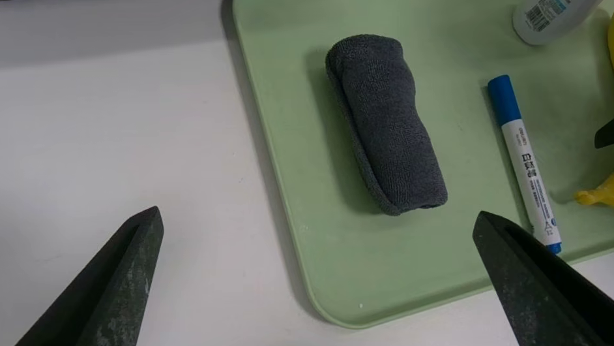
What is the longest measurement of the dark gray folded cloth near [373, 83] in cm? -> It comes to about 12.5 centimeters.
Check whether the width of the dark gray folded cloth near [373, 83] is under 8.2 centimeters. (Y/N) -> Y.
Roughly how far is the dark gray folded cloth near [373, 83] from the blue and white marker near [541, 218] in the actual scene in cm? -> 16.6 centimeters
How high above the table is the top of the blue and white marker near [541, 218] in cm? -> Its top is 1.7 centimeters up.
